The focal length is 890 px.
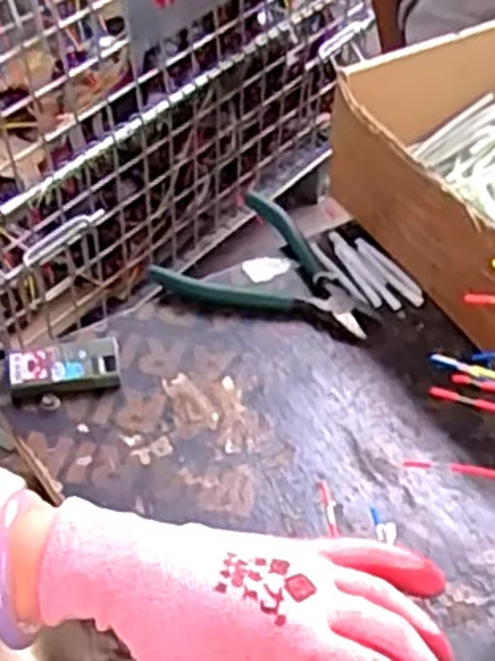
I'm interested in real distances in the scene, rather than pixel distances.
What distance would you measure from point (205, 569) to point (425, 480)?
186mm

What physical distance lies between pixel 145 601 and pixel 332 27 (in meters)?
1.187

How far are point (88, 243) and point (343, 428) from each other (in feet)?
2.386

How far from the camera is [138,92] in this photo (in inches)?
44.65

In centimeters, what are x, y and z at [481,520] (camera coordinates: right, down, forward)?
(12.8, 10.4, 48.1)

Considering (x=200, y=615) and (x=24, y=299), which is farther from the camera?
(x=24, y=299)

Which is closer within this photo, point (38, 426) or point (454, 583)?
point (454, 583)

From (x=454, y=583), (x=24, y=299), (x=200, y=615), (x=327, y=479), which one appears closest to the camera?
(x=200, y=615)

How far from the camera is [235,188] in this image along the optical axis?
4.555 ft

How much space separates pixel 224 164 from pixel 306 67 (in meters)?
0.190

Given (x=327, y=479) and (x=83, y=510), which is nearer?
(x=83, y=510)

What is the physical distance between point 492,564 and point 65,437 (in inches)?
9.84

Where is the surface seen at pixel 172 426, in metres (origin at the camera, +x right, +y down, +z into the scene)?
(-0.045, 0.057, 0.524)

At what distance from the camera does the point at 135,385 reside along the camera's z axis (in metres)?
0.545

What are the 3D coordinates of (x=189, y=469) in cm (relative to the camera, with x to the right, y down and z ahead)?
(-3.3, 7.9, 50.0)

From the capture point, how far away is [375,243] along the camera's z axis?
63.8 cm

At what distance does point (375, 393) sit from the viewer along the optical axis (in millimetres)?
544

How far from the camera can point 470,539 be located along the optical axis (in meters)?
0.470

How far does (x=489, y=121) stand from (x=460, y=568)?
34.3 cm

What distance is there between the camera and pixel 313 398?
0.543 metres

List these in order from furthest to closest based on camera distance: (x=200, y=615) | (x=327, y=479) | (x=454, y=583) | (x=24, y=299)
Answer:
(x=24, y=299), (x=327, y=479), (x=454, y=583), (x=200, y=615)

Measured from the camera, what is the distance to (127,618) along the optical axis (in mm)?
346

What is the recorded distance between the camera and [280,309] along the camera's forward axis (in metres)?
0.591
